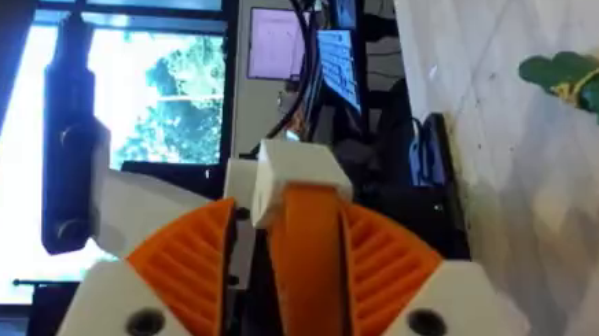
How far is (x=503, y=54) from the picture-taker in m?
0.376

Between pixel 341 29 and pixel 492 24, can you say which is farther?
pixel 341 29

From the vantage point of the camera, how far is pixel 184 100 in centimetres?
280.6

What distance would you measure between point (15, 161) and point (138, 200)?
2.392m

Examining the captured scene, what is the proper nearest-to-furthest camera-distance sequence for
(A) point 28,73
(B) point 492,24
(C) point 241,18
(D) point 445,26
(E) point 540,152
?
(E) point 540,152, (B) point 492,24, (D) point 445,26, (A) point 28,73, (C) point 241,18

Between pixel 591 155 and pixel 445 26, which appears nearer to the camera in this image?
pixel 591 155

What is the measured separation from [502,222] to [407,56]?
286 mm

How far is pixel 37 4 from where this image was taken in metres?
2.671

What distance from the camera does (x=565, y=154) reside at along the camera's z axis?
0.984 feet

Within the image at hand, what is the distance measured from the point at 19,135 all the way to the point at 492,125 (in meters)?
2.468

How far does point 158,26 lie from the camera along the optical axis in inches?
112.43

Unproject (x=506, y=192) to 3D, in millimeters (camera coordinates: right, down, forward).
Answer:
(145, 18, 363)

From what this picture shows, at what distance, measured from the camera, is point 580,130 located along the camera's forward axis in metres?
0.289

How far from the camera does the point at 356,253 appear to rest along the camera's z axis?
13.8cm

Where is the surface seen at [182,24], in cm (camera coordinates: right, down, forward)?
(-67.1, -82.2, 285.5)

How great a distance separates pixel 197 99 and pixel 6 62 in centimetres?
96.3

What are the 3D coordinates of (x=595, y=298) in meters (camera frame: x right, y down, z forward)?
(0.154, 0.068, 0.269)

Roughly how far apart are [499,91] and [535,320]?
0.164 m

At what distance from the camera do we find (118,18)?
283.5 cm

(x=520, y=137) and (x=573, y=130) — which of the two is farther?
(x=520, y=137)

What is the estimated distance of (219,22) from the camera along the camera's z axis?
287.0 cm

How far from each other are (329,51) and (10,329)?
184.2cm

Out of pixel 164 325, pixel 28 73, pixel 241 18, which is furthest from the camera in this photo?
pixel 241 18
